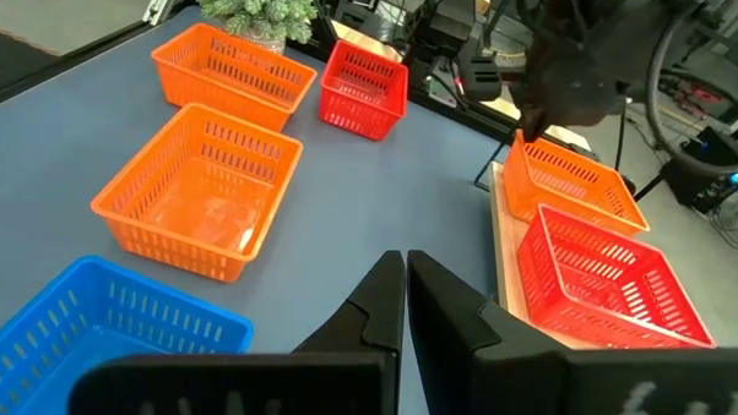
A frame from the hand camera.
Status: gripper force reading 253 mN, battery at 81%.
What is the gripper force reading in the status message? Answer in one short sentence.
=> The gripper force reading is 253 mN.
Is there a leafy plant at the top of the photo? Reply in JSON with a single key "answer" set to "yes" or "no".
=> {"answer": "yes"}
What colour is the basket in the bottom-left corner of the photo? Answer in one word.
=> Blue
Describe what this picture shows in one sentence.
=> Seen from above a black gripper, several empty plastic baskets in different colours sit on and beside a grey-blue table, with a plant and dark equipment in the background.
the orange basket located at column 571, row 181 or the spot located at column 506, row 225 nearer to camera
=> the spot located at column 506, row 225
Let me know the depth of the spot at column 256, row 127. A rough figure will do.
=> 37 cm or so.
